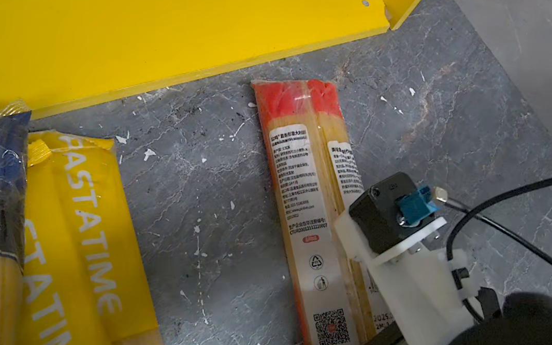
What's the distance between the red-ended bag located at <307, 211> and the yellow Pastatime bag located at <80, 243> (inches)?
6.6 inches

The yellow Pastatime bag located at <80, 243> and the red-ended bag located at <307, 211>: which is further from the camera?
the red-ended bag

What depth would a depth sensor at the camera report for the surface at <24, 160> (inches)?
7.5 inches

